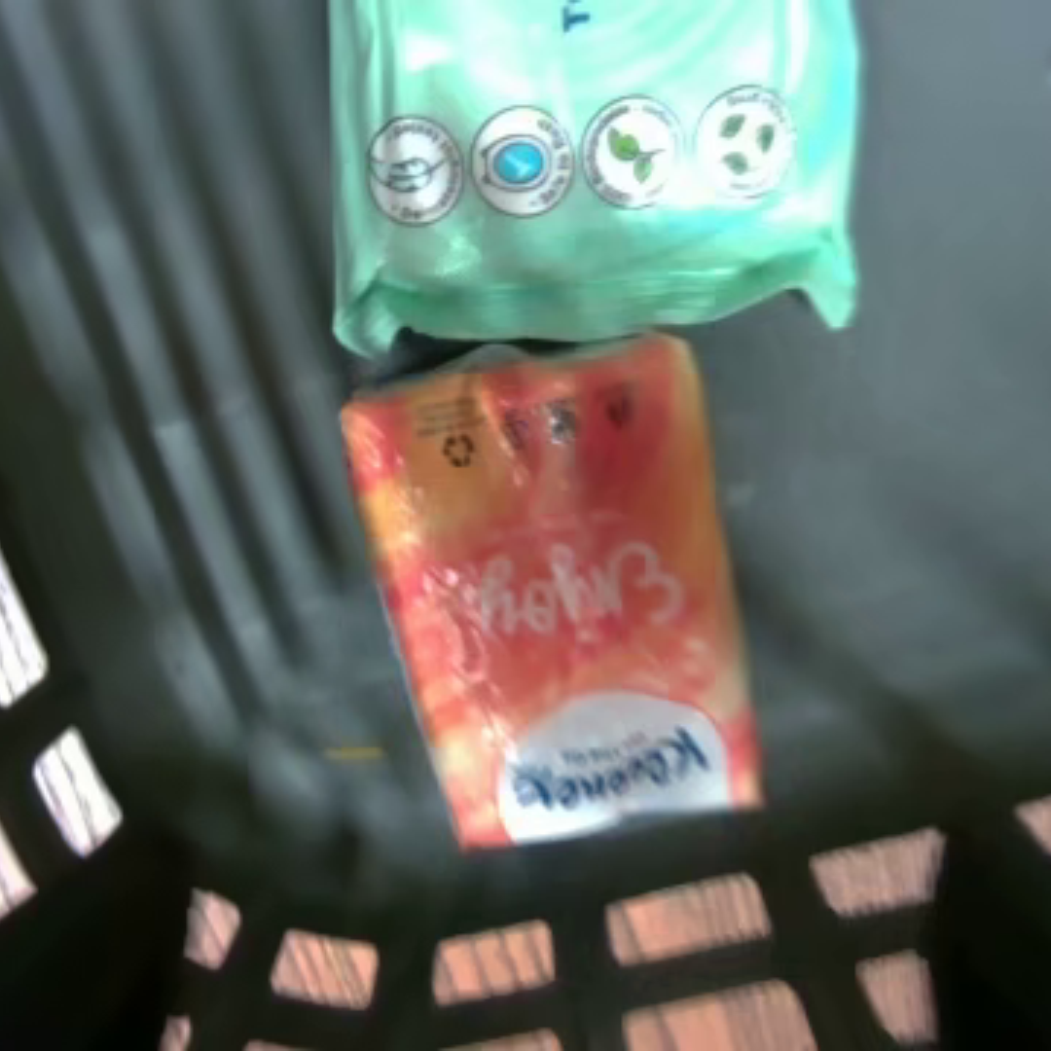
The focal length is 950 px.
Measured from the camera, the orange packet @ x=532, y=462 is 13.3 cm away.
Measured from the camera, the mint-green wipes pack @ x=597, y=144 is 13.1 cm away.
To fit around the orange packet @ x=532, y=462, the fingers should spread 5.0 cm.
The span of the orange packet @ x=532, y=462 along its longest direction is 7.3 cm.
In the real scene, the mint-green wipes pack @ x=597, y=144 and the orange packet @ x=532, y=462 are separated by 4.5 cm, point to point.
